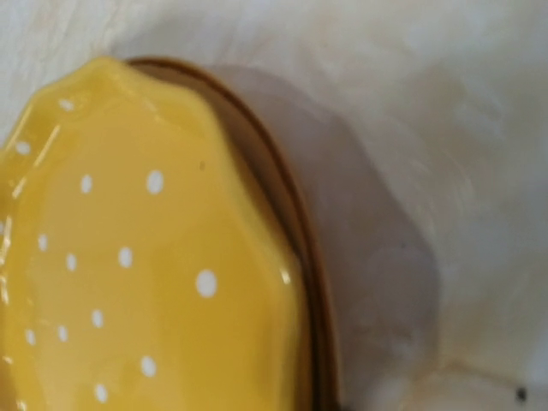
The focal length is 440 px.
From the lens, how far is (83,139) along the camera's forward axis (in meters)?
0.158

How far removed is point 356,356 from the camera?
0.126 meters

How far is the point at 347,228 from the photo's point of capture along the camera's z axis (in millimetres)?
128

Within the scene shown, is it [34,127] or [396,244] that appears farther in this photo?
[34,127]

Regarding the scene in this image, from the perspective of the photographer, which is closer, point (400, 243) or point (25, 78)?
point (400, 243)

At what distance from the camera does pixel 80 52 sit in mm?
211

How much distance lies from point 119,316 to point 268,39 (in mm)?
108

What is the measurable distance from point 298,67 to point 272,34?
0.017 meters

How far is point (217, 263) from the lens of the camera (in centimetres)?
11.9

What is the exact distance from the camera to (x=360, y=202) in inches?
4.96

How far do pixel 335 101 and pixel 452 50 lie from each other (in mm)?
38

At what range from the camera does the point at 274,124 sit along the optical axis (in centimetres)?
14.3

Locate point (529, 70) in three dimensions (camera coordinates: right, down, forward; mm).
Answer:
(67, -35, 99)

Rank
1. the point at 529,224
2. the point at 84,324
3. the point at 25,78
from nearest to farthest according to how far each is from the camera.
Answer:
the point at 529,224, the point at 84,324, the point at 25,78

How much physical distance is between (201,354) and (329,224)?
0.054 meters

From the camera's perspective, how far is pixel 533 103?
0.326 ft

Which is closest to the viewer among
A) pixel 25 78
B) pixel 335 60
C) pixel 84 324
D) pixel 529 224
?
pixel 529 224

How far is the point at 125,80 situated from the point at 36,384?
0.486 feet

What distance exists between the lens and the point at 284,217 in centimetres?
11.1

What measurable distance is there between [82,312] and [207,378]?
0.219 feet

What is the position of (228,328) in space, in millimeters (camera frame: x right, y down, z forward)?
(-11, 33, 116)

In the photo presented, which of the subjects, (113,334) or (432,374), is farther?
(113,334)

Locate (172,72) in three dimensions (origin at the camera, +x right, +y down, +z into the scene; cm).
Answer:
(-3.2, -4.3, 13.7)
